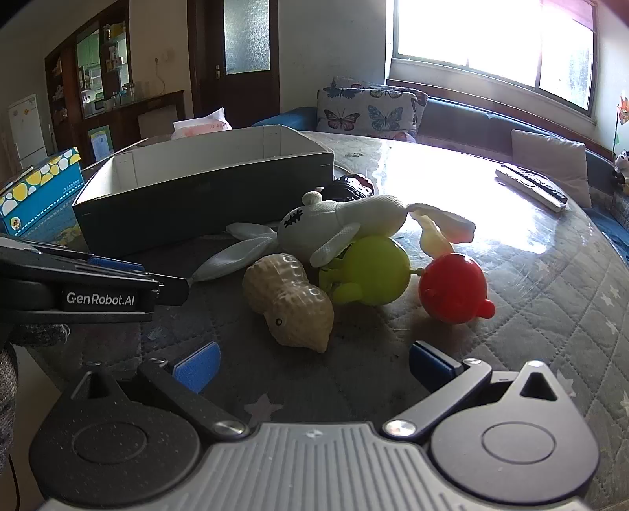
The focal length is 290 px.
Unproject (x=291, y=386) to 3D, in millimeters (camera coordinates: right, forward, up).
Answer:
(-14, 162, -67)

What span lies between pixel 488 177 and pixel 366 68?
5.589ft

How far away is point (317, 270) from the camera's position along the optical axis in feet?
0.80

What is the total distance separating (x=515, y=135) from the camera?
1390 mm

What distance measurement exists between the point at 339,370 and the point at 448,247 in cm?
12.6

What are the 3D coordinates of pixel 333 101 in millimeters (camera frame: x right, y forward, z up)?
(109, 1552, 1029)

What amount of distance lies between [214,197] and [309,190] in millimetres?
101

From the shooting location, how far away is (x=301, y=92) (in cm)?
186.8

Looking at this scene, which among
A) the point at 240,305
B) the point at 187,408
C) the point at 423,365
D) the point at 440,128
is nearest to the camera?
the point at 187,408

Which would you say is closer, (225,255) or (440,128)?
(225,255)

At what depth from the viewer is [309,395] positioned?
157mm

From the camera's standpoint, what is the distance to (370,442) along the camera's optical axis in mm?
51

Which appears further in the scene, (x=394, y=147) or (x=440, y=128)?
(x=440, y=128)

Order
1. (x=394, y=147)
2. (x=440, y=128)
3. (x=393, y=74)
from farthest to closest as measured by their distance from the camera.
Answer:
(x=393, y=74)
(x=440, y=128)
(x=394, y=147)

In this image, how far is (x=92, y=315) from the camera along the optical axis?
86 mm

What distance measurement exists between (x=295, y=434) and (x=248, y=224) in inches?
9.71

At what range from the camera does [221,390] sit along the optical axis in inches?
6.24

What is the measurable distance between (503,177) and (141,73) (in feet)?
10.38

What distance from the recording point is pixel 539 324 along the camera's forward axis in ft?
0.62

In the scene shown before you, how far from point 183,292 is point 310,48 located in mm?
2174

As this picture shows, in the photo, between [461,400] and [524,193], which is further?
[524,193]

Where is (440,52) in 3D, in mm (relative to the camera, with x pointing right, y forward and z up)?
(1124, 1886, 1967)

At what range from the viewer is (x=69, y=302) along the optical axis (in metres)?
0.07
